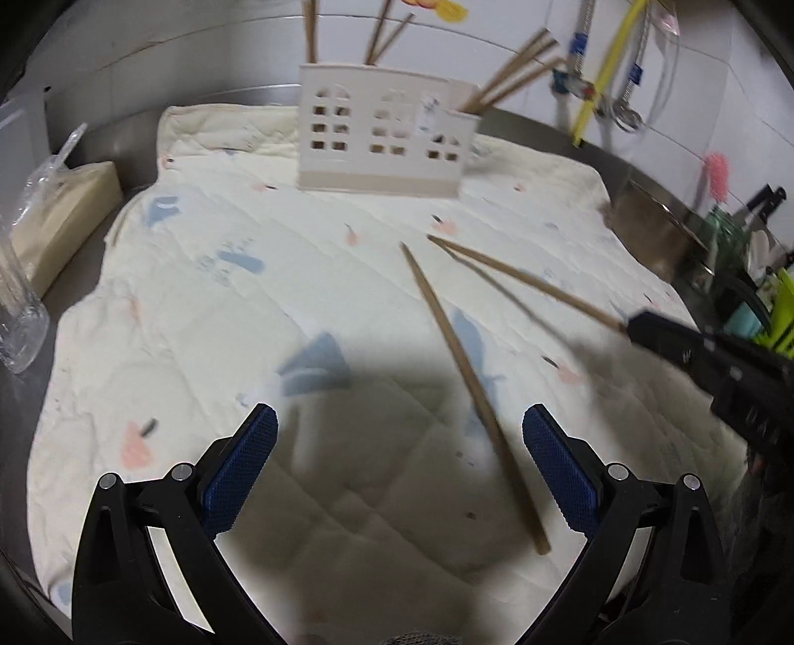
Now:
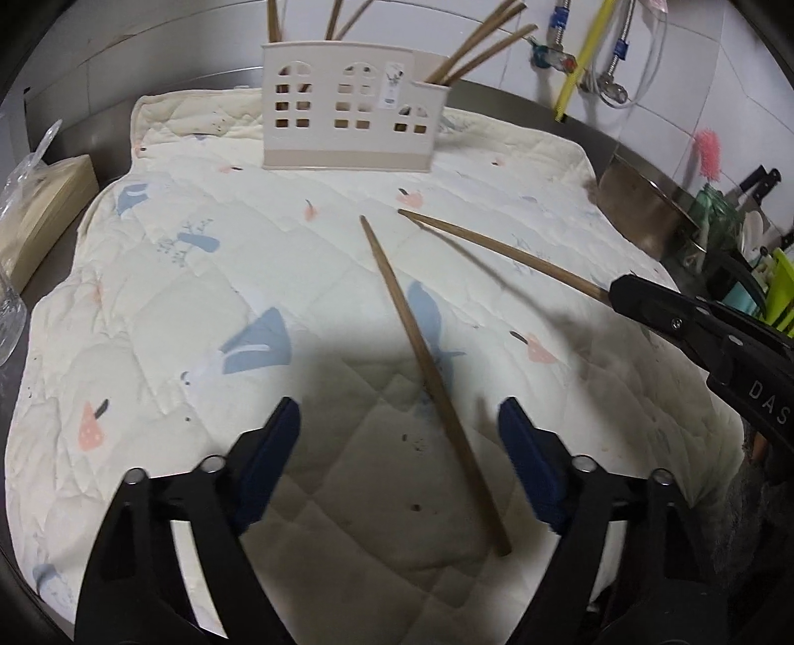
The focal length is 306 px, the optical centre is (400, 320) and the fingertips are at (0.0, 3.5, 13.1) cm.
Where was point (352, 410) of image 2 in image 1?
[409, 430]
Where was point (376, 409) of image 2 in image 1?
[431, 429]
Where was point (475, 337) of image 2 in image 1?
[513, 362]
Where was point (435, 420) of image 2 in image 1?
[484, 438]
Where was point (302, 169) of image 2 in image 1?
[337, 192]
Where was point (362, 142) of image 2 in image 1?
[396, 168]
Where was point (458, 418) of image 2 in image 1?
[503, 435]
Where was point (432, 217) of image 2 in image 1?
[466, 246]
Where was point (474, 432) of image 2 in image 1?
[517, 448]
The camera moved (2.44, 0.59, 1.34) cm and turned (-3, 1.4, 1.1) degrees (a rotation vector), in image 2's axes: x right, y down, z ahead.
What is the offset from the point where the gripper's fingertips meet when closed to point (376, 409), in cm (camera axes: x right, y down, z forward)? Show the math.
Same point in image 1: (431, 429)
Lens distortion: small
Without the rotation = (431, 429) rotated by (3, -1.4, -1.1) degrees = (425, 411)
Parallax in x = 425 − 376 = 49 px
Pixels from centre = 425 − 400 = 25 px
Depth = (focal length × move right − pixels from centre × move ahead) / parallax = (306 × 2.44 − 25 × 1.34) / 49 = (746.64 − 33.5) / 49 = 713.14 / 49 = 14.6 cm
Right of the camera ≈ -1.2 cm
Down from the camera ≈ 4.4 cm
From the fingertips = (right, down, depth) − fingertips = (-1.2, 4.4, 14.6) − (0.0, 3.5, 13.1) = (-1.2, 0.9, 1.5) cm
Would the fingertips close on that exact spot? maybe
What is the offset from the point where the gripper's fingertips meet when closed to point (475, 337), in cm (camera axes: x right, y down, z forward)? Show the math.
Same point in image 1: (513, 362)
Lens distortion: too large to triangulate
Depth by eye ≈ 17.4 cm
Right of the camera = (x − centre x) × depth / focal length = (475 − 400) × 17.4 / 306 = 4.3 cm
Down from the camera = (y − centre y) × depth / focal length = (337 − 320) × 17.4 / 306 = 1.0 cm
From the fingertips = (right, down, depth) − fingertips = (4.3, 1.0, 17.4) − (0.0, 3.5, 13.1) = (4.3, -2.5, 4.3) cm
Would the fingertips close on that exact spot? no
